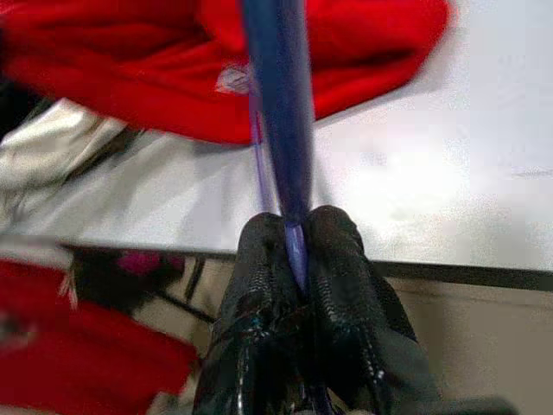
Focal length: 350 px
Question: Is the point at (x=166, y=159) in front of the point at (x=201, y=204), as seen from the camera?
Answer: No

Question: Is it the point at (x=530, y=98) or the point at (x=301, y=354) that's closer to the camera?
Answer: The point at (x=301, y=354) is the nearer one.

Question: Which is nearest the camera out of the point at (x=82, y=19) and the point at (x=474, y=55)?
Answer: It looks like the point at (x=82, y=19) is nearer.

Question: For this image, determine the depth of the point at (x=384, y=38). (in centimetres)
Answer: Somewhere near 20.3 centimetres.

